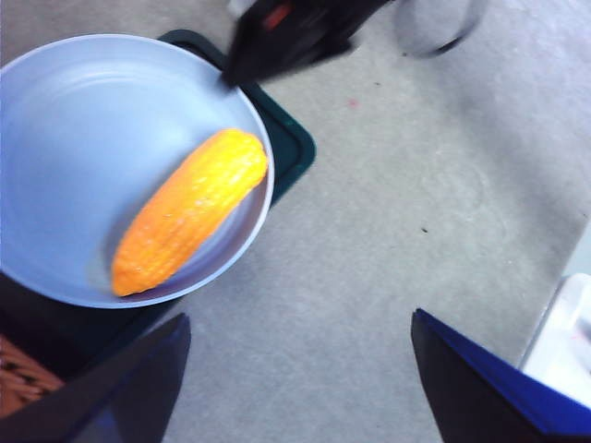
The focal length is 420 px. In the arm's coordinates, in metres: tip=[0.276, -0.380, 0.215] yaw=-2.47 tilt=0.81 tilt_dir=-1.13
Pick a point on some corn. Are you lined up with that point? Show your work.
Corn: pixel (189, 222)
Spot straight below the gripper: (243, 374)
Gap right in the picture: about -0.044 m
Gap up in the picture: about 0.086 m
Picture right, in the arm's axes = (cos(yaw), sin(yaw)) = (cos(-2.47), sin(-2.47)) = (-0.783, -0.622)
Picture up, in the arm's axes = (-sin(yaw), cos(yaw)) = (0.622, -0.783)
Move = gap right * picture right + gap up * picture up = -0.044 * (-0.783, -0.622) + 0.086 * (0.622, -0.783) = (0.088, -0.040) m
New position = tip + move = (0.276, -0.380) + (0.088, -0.040) = (0.364, -0.420) m
Distance to move = sqrt(0.088^2 + (-0.040)^2) = 0.097 m
Lined up (within 0.02 m)? 0.097 >= 0.02, so no
